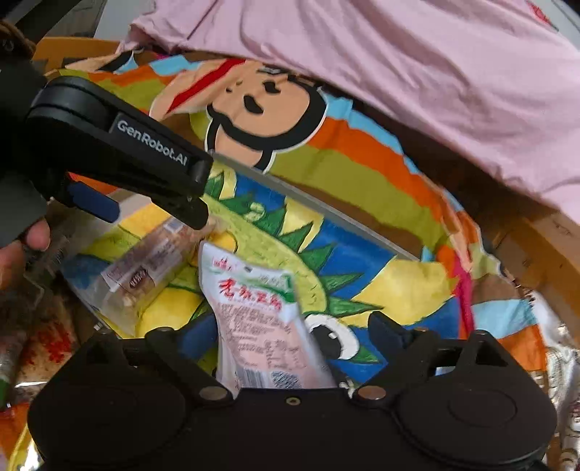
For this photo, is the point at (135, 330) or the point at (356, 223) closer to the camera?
the point at (135, 330)

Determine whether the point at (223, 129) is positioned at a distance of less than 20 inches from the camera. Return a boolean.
true

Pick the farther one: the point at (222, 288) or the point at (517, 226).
The point at (517, 226) is further.

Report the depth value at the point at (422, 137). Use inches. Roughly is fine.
Looks like 20 inches.

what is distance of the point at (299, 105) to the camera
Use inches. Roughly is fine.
17 inches or so.

